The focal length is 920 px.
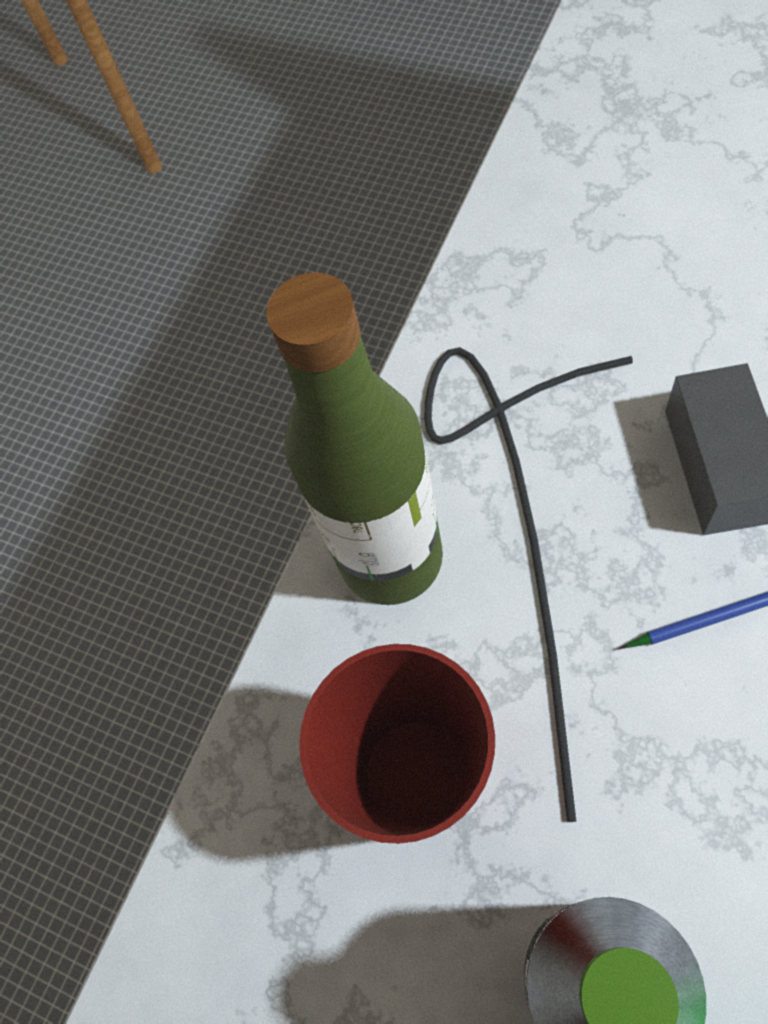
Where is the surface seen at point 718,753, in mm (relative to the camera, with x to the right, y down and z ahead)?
(166, 120, 459)

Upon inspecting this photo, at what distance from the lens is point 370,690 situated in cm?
43.1

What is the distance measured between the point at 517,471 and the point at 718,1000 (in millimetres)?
279

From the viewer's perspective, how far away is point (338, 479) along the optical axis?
0.380m

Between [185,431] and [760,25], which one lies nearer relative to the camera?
[760,25]

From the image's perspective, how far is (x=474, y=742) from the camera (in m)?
0.428

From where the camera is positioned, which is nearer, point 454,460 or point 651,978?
point 651,978

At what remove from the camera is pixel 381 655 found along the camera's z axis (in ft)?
1.326

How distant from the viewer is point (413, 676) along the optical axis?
42.5 centimetres

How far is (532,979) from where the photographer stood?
33.6 centimetres

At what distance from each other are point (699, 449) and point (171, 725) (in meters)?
0.940

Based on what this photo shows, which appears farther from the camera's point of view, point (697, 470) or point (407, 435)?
point (697, 470)

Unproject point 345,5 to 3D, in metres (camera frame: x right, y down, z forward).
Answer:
(-0.074, -0.979, 1.787)

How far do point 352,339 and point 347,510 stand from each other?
96 mm

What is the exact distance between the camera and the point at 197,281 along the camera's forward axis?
1553 mm

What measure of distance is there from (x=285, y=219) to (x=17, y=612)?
78.1cm

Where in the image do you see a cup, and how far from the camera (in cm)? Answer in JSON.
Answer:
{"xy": [397, 743], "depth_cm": 47.7}

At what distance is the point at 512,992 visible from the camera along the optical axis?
0.428 metres
